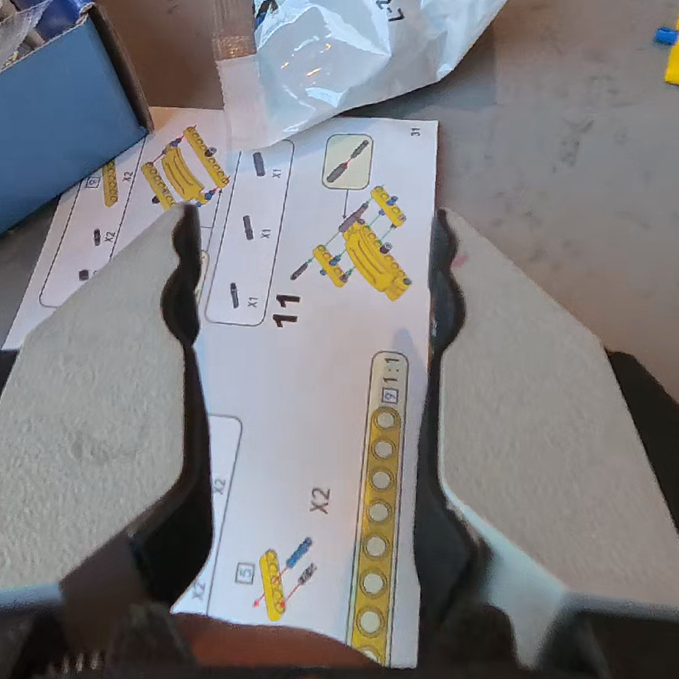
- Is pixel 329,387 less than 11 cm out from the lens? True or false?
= False
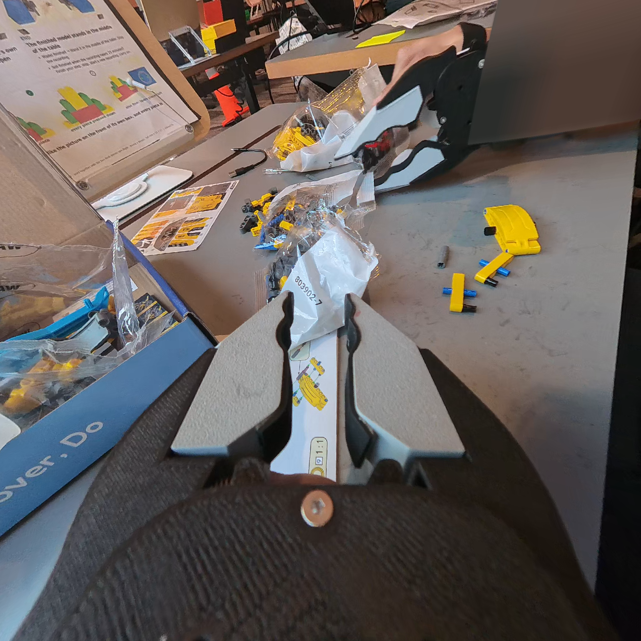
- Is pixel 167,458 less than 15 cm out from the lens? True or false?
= True
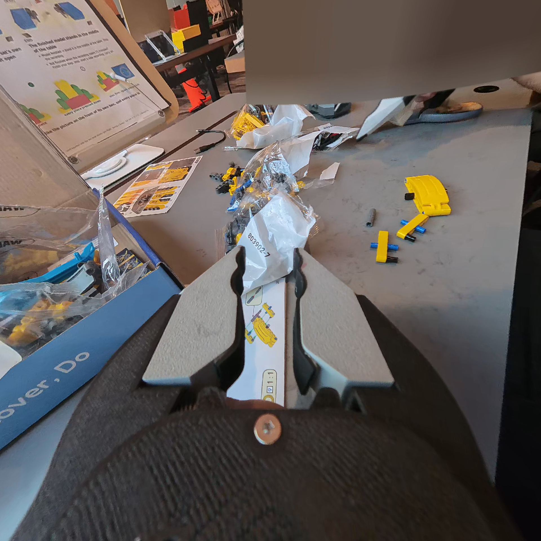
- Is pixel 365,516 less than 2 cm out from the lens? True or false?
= False
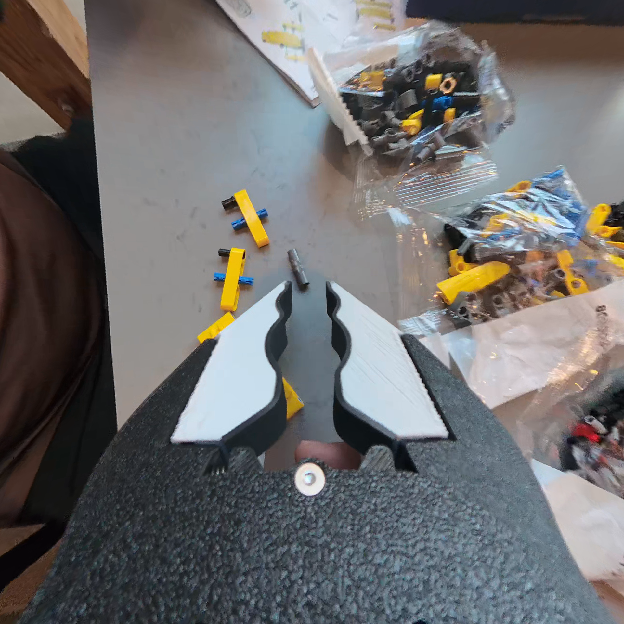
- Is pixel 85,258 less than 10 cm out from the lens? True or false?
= False
